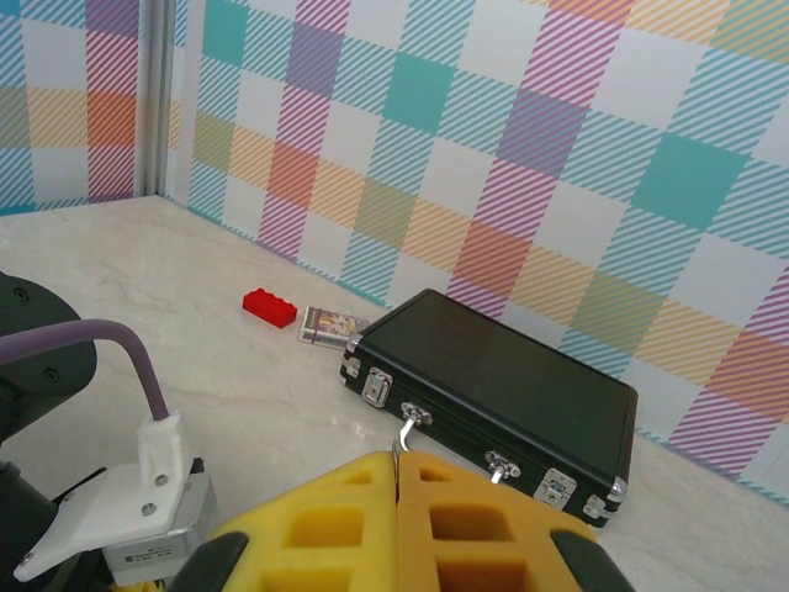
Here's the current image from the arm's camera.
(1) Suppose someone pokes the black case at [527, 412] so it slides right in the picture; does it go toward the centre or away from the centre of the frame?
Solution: Away from the centre
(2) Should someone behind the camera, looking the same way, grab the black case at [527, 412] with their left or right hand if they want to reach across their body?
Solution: Left
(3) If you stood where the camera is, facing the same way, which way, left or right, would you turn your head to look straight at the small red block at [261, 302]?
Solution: Left
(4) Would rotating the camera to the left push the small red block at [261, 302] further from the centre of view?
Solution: No
